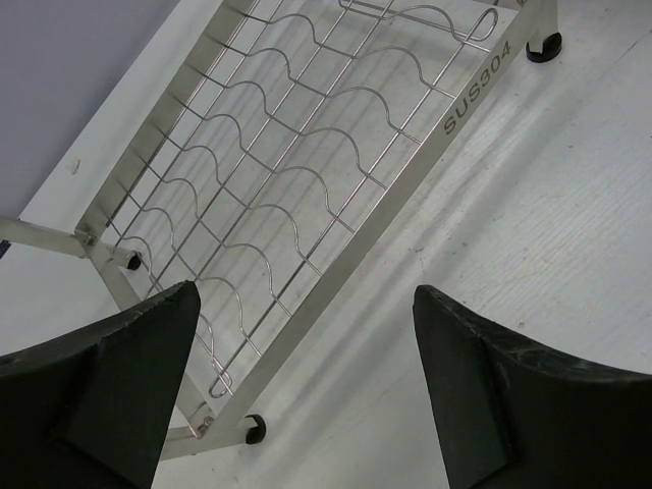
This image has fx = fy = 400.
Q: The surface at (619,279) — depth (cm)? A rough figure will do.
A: 24 centimeters.
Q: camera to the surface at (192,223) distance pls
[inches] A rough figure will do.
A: 17 inches.
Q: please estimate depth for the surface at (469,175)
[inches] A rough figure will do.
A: 12 inches.
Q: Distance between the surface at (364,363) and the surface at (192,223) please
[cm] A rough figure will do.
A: 25 centimeters.
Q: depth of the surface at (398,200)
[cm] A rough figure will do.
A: 26 centimeters.
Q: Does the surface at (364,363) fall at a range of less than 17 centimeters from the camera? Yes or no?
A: No.
